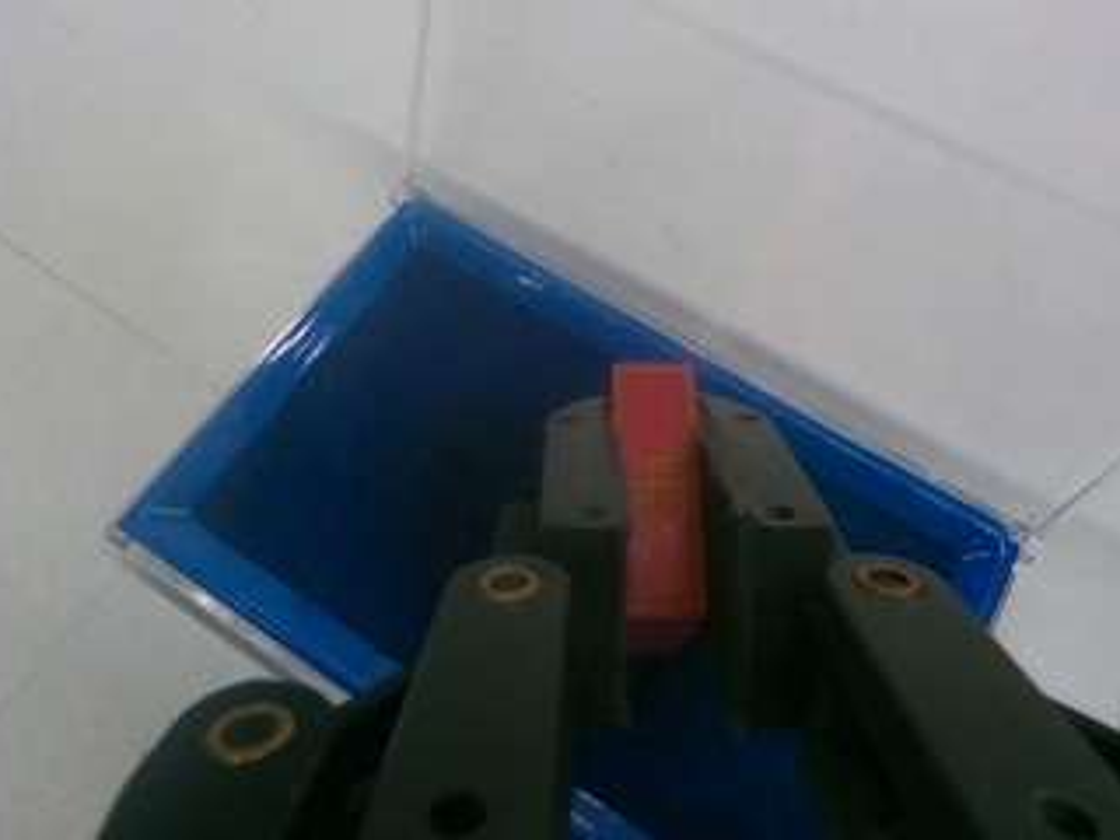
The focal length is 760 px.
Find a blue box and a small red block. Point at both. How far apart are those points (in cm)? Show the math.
Blue box: pixel (372, 435), depth ≈ 13.6 cm
Small red block: pixel (656, 502), depth ≈ 9.4 cm
Gap across the image ≈ 4.7 cm
Depth gap = 13.6 − 9.4 = 4.2 cm
Total distance = √(gap across the image² + depth gap²) = √(4.7² + 4.2²) = 6.3 cm
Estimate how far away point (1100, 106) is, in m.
0.20
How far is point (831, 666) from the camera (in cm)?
7.1
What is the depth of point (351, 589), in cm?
12.5
